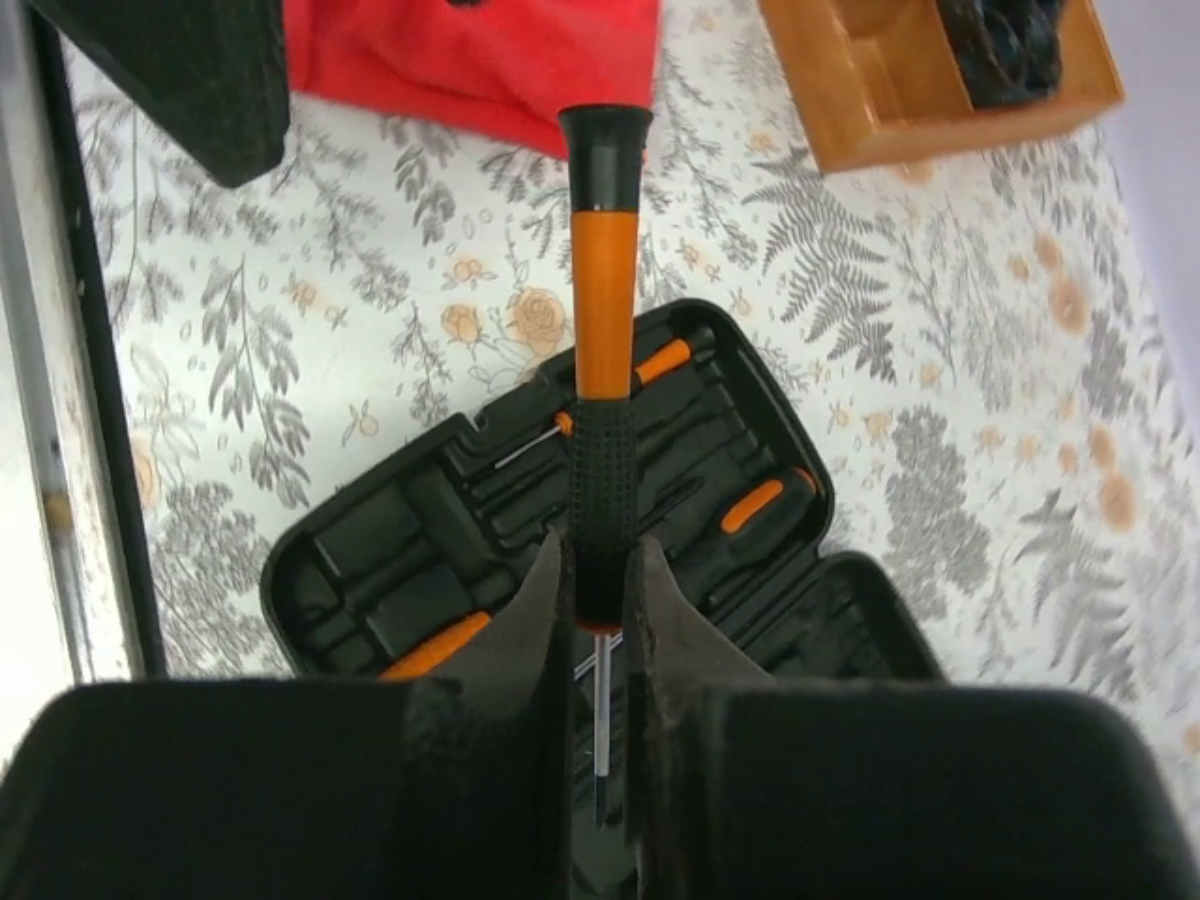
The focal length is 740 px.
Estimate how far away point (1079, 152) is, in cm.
57.0
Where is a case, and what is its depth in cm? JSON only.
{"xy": [419, 548], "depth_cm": 29.9}
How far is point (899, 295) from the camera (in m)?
0.463
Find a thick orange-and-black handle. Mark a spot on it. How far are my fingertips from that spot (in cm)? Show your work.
Where the fingertips would meet: pixel (603, 550), depth ≈ 14.9 cm
Thick orange-and-black handle: pixel (606, 135), depth ≈ 11.6 cm
Forward = object depth - fingertip depth = 11.6 - 14.9 = -3.3 cm
Right of the fingertips ≈ 0.1 cm
Down from the fingertips ≈ -7.0 cm
Straight-line distance = sqrt(forward^2 + right^2 + down^2) = sqrt((-3.3)^2 + 0.1^2 + (-7.0)^2) = 7.7 cm
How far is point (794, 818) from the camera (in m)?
0.034
